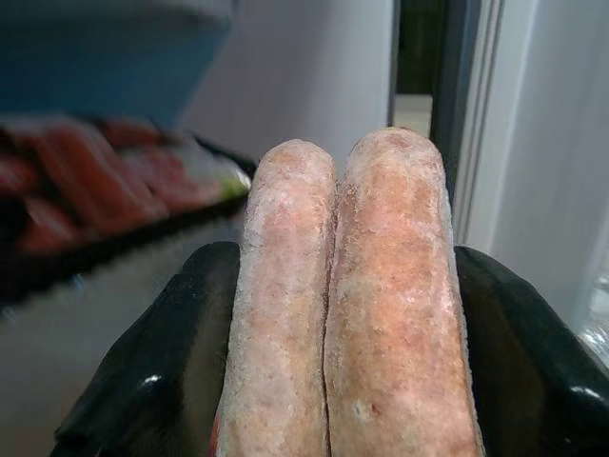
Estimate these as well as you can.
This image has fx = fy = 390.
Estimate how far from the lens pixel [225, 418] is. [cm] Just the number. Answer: 6.3
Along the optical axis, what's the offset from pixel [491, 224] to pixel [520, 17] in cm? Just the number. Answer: -4.9
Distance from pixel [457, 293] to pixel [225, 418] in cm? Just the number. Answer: 4.5
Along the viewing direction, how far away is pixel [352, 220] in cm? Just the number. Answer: 7.3
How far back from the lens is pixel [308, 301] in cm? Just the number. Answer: 6.9
